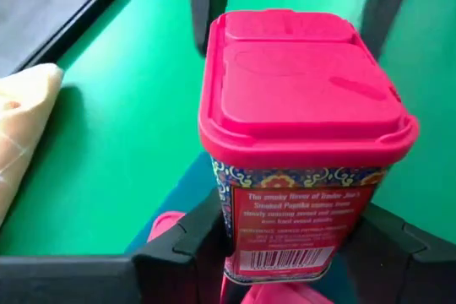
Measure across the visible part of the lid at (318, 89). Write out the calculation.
True size ≈ 4.3 cm
Endpoints: (203, 89), (393, 89)
Apparent size = 393 - 203 = 190 px
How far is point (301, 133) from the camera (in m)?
0.053
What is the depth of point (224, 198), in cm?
6.8
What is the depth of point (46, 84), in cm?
29.7
